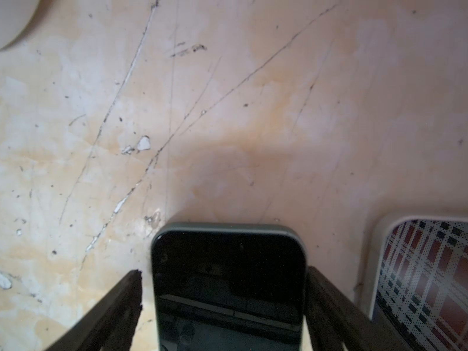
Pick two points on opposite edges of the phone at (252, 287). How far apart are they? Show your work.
Physical span ≈ 7.2 cm
Opposite edges: (154, 287), (306, 287)
Span in pixels = 306 - 154 = 152 px
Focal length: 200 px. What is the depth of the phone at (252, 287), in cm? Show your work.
Depth = focal length · physical span / span in pixels = 200 · 7.2 / 152 = 9.5 cm
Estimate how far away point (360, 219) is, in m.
0.091
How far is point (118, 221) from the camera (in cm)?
10.3
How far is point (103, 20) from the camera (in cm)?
8.9
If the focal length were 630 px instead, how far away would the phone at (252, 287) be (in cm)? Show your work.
Depth = focal length · physical span / span in pixels = 630 · 7.2 / 152 = 29.8 cm
